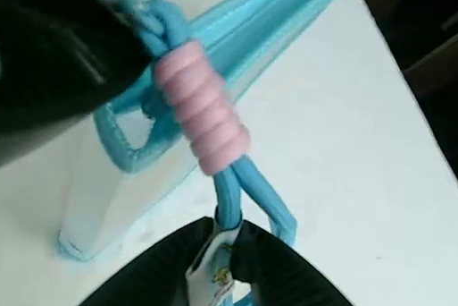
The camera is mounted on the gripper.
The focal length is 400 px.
> Determine the length of the pink sleeve. Use a full sentence.
Lengthwise, the pink sleeve comes in at around 3.5 cm.
> Planning a pinch grasp on the pink sleeve: how wide is it? Use a full sentence.
The physical width of the pink sleeve comes out to 1.6 cm.
